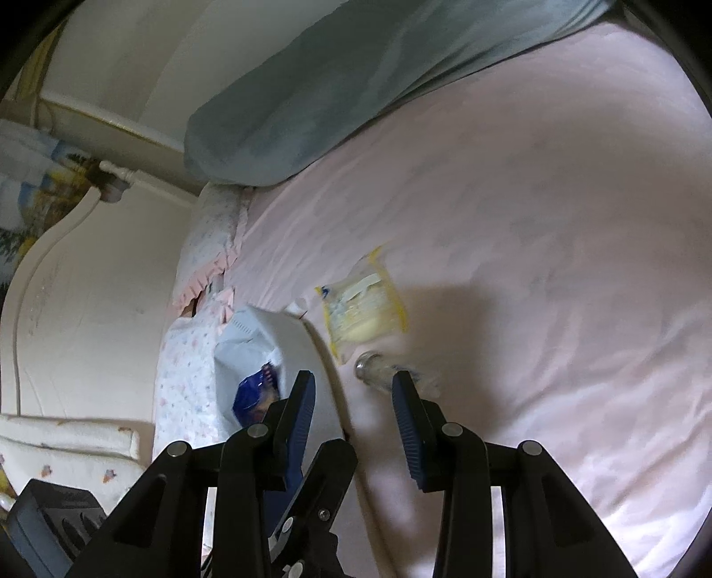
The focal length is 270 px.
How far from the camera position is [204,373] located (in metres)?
0.49

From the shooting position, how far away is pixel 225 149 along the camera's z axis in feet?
1.77

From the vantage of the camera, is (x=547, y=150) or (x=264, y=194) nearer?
(x=547, y=150)

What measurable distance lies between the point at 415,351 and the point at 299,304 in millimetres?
203

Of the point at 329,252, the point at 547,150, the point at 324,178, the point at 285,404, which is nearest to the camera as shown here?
the point at 285,404

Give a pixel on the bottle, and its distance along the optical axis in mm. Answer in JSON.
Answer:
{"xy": [378, 378], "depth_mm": 234}

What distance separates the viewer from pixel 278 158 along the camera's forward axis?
0.53 metres

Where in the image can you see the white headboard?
(89, 289)

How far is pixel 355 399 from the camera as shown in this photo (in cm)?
27.1

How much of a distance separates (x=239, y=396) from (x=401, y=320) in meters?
0.16

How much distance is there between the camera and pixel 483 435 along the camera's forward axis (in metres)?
0.17

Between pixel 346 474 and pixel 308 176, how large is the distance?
0.55 metres

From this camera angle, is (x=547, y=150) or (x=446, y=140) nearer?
(x=547, y=150)

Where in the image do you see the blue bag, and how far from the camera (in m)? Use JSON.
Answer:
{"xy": [256, 395], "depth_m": 0.194}

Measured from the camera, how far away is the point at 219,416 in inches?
10.99

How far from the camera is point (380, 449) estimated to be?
0.23m

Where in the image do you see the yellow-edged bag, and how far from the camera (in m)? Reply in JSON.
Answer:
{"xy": [360, 311], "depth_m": 0.254}

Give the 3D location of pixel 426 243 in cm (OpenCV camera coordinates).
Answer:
(8.0, -6.5, 26.6)

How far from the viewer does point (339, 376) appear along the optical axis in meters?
0.30

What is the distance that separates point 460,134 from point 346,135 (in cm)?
25.5

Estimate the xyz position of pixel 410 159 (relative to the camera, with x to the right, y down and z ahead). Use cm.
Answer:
(8.4, -19.6, 31.9)
